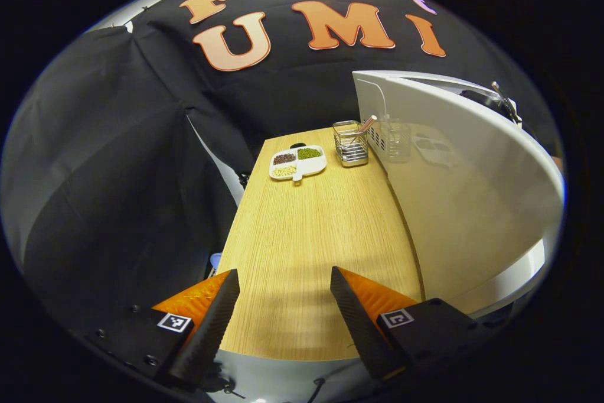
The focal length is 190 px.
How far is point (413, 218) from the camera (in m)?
0.254
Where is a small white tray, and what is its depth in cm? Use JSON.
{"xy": [311, 165], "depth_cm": 51.2}
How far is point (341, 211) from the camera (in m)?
0.373
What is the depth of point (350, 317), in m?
0.083
